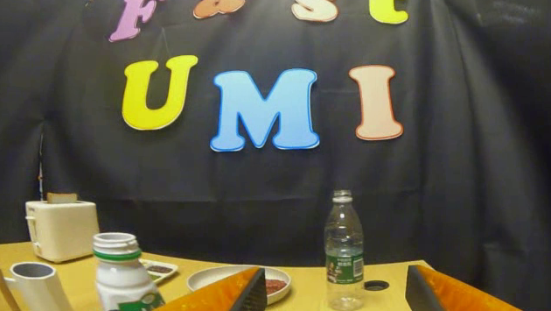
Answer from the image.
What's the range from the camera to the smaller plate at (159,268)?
The smaller plate at (159,268) sits about 59.1 centimeters away.
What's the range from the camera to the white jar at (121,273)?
The white jar at (121,273) sits about 16.7 centimeters away.
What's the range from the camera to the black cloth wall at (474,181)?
The black cloth wall at (474,181) sits about 69.3 centimeters away.
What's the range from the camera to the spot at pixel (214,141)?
The spot at pixel (214,141) sits about 88.5 centimeters away.
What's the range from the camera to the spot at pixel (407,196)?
The spot at pixel (407,196) sits about 78.7 centimeters away.
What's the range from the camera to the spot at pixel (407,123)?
The spot at pixel (407,123) sits about 81.5 centimeters away.
